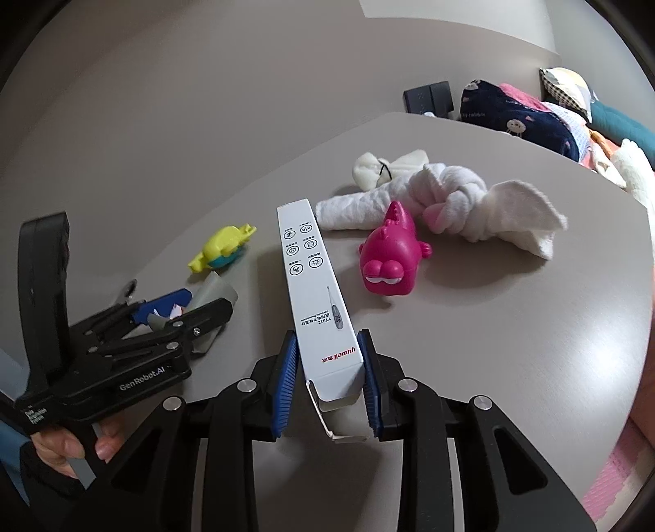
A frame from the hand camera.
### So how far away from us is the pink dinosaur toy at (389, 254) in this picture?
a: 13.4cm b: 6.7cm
a

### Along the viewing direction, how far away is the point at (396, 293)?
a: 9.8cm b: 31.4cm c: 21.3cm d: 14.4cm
d

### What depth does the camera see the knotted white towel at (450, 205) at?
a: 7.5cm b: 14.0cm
b

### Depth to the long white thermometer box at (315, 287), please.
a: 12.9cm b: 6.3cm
a

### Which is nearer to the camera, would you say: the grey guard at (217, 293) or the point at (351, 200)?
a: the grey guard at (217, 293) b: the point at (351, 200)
a

